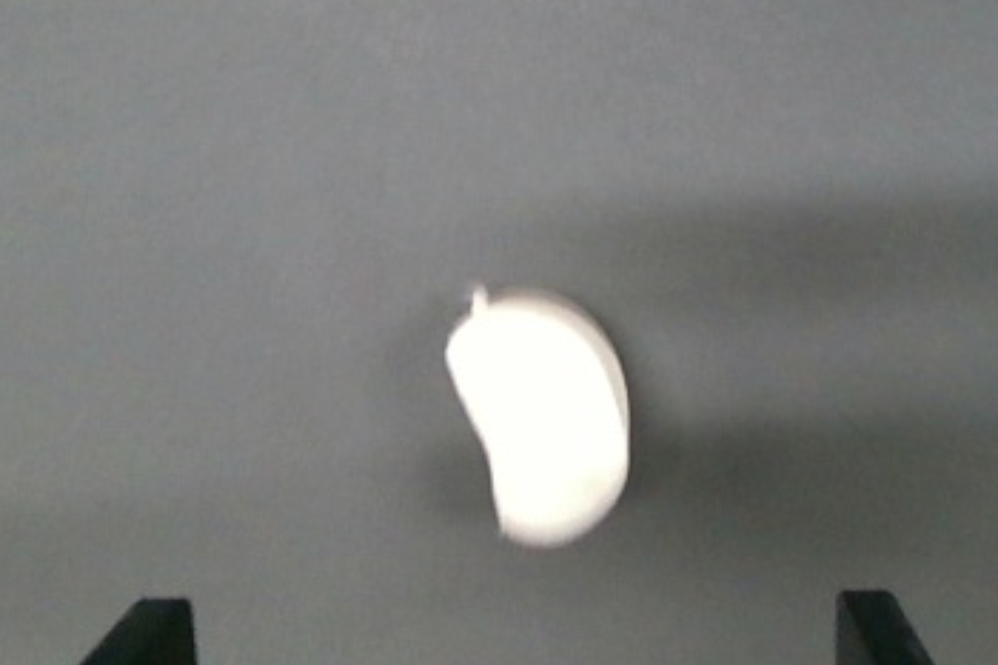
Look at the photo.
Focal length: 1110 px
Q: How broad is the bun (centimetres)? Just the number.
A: 4.3
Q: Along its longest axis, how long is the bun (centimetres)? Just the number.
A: 6.9
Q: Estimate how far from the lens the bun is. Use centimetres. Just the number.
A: 29.4
